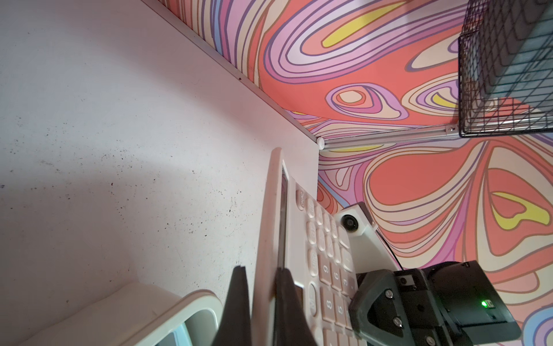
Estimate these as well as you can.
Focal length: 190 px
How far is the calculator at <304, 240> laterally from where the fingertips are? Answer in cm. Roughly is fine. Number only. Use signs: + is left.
-2
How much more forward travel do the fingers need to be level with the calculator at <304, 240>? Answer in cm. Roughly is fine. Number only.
4
